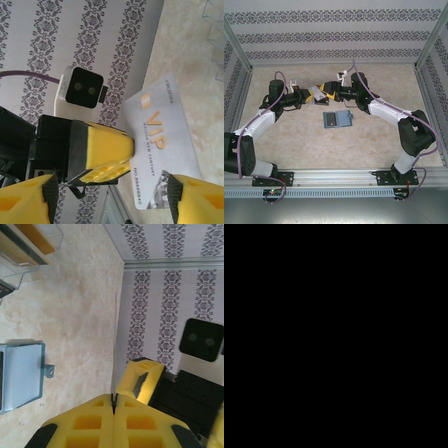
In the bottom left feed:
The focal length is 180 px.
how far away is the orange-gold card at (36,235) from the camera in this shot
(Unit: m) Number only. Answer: 0.177
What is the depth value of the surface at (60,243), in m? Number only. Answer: 0.368
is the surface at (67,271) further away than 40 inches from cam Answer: No.
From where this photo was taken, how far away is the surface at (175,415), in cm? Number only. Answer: 18.9
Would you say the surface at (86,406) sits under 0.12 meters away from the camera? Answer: Yes.
